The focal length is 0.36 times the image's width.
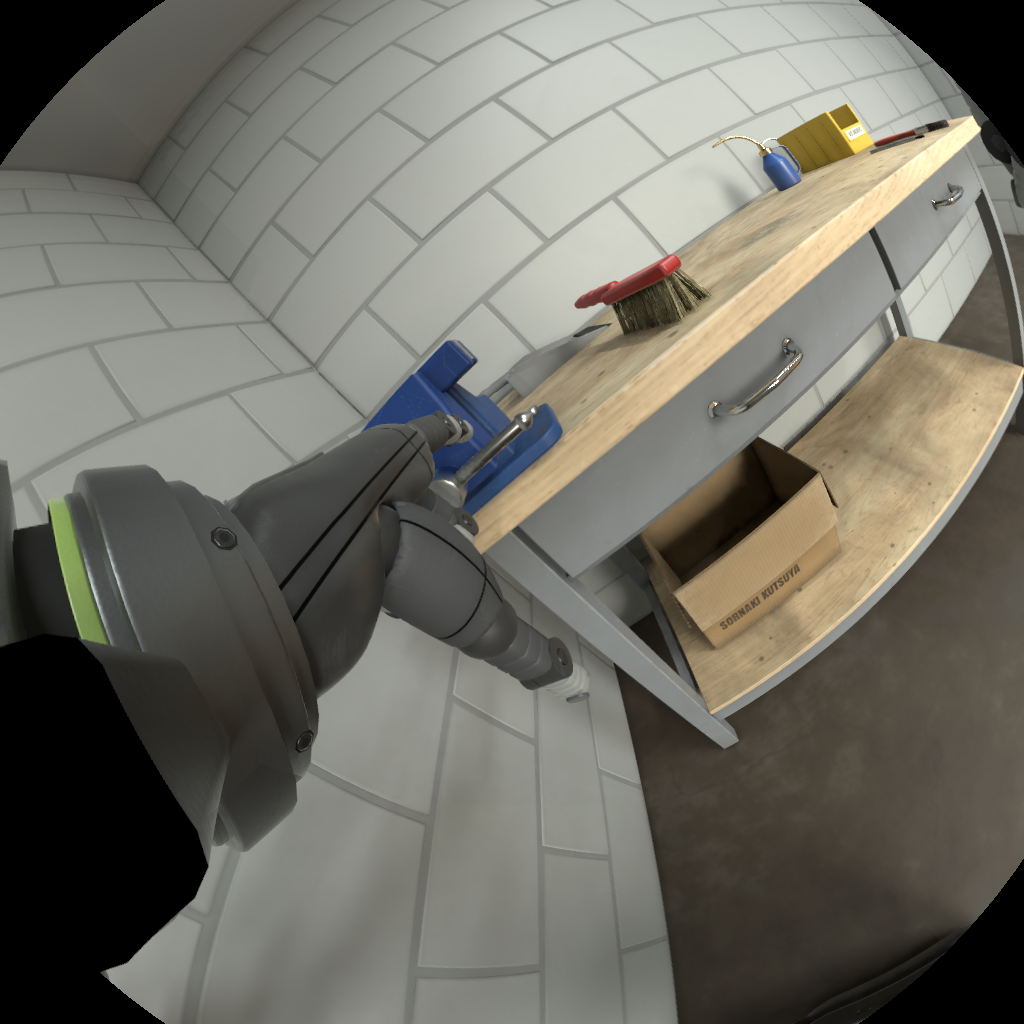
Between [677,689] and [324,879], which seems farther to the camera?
[677,689]

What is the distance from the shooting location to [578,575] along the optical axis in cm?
46.5

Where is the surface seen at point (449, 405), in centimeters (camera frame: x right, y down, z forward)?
(-4.7, -8.0, 27.1)

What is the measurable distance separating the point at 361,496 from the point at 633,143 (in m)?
1.16

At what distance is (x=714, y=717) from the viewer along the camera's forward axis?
2.069 ft

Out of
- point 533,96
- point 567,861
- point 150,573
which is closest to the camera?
point 150,573

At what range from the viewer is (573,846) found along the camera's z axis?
481 millimetres

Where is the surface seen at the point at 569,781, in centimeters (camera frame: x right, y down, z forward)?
(11.7, 54.8, 61.5)

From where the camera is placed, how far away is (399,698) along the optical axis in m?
0.48

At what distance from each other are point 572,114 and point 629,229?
1.274 feet

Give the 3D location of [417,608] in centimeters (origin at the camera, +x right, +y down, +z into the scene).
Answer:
(-2.1, 2.1, 7.8)

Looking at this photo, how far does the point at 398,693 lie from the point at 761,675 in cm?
67.7

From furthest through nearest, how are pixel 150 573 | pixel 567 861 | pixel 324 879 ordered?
pixel 567 861 → pixel 324 879 → pixel 150 573

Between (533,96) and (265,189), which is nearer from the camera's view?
(533,96)

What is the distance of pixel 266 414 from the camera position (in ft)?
2.06

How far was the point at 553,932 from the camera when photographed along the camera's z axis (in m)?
0.30

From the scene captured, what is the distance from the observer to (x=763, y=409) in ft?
1.14

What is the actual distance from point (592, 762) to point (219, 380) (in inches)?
45.43

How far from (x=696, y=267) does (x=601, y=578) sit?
0.95 metres

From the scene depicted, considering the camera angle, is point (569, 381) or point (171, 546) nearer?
point (171, 546)

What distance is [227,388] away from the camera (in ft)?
1.84

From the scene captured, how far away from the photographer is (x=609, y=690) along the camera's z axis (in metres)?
1.04

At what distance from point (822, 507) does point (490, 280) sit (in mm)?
896
